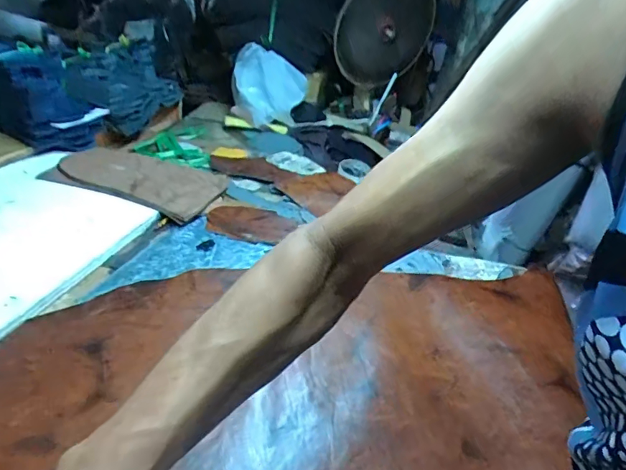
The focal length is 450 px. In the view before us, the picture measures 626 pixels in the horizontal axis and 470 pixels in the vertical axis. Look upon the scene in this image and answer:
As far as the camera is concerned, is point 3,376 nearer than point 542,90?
No

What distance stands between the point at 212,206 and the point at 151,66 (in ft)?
2.228

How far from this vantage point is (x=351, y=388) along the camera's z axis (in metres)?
0.510

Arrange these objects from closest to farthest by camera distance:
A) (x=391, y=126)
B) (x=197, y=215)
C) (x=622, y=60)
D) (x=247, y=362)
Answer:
1. (x=622, y=60)
2. (x=247, y=362)
3. (x=197, y=215)
4. (x=391, y=126)

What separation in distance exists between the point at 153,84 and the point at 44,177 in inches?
19.90

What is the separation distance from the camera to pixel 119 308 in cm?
57.7

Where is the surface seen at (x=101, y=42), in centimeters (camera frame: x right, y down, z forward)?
(-53.6, -48.7, 114.6)

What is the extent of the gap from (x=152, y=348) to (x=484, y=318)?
0.433m

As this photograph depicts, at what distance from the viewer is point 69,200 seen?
0.758 m

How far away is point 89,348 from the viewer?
0.519 metres

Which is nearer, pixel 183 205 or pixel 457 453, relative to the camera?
pixel 457 453

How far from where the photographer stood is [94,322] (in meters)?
0.553

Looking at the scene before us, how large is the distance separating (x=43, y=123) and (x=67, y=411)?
66.3 centimetres

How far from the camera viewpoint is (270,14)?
148.5 cm

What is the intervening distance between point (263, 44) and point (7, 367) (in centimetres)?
114.6

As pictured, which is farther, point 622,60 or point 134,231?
point 134,231

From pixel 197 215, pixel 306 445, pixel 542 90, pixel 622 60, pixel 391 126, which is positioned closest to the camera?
pixel 622 60

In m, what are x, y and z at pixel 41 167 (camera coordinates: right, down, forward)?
(-0.506, -0.126, 0.842)

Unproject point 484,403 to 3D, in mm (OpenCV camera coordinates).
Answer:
(191, 188, 504)

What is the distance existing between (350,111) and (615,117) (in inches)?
55.97

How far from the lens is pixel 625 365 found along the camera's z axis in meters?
0.229

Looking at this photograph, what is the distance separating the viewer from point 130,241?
721 mm

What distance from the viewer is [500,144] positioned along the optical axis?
262 mm
